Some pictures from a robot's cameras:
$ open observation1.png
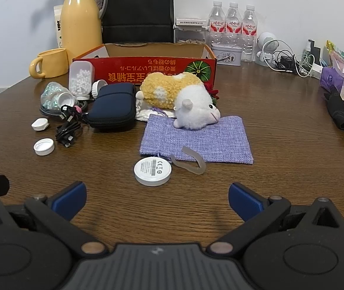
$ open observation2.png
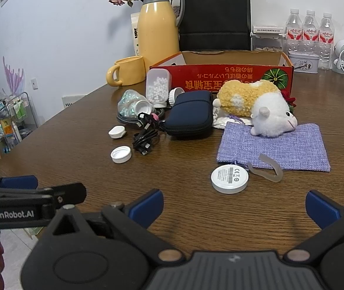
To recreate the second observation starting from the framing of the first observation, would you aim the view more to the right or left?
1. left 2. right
1
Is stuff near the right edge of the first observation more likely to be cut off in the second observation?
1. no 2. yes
2
